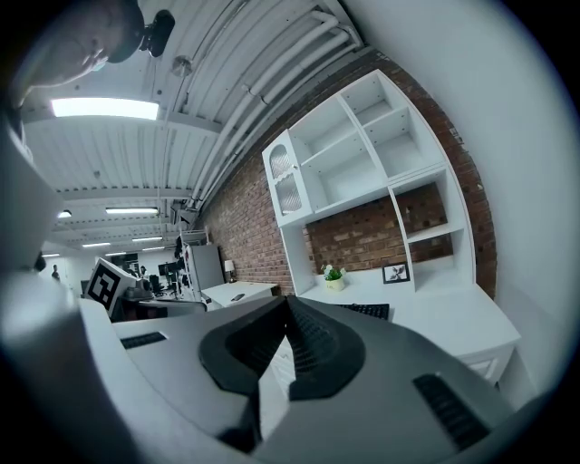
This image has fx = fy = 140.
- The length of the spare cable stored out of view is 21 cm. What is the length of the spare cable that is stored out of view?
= 21 cm
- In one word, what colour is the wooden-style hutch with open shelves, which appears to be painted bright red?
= White
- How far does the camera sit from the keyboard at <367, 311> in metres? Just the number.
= 0.44
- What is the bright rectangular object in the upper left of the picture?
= A ceiling light
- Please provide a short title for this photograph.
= Gripper View of an Office Workspace
